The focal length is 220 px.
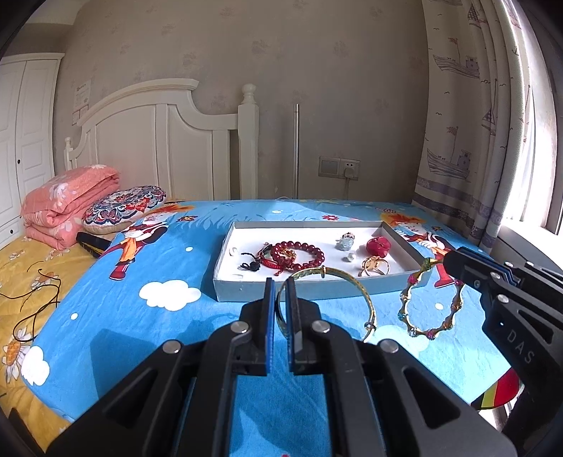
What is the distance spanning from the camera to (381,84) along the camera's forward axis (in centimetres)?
72.3

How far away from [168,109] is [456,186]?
47.79 inches

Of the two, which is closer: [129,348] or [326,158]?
[129,348]

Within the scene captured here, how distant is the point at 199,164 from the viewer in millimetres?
920

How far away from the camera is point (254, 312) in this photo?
0.093m

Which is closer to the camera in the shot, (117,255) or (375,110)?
(117,255)

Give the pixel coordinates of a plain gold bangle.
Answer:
(349,281)

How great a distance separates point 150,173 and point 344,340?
1.182 m

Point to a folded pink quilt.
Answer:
[67,203]

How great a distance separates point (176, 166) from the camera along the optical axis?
93.7 cm

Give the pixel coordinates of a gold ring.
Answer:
(374,267)

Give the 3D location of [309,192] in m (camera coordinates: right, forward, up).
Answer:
(0.124, 0.952, 0.159)

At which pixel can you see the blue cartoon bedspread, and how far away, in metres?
[139, 310], 0.213 metres

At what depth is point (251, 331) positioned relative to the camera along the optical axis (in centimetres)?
7.7

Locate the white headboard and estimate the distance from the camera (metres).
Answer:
[164,139], 0.890 metres

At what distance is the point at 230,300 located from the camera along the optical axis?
0.243 metres

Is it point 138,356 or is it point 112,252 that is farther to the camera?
point 112,252

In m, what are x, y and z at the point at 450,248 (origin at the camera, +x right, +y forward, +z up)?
(0.360, 0.367, -0.041)

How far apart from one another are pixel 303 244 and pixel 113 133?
4.176ft

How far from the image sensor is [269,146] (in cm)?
89.8

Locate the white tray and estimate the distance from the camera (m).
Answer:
(246, 292), 0.238 m

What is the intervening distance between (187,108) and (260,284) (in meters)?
0.935

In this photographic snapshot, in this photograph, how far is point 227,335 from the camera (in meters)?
0.073
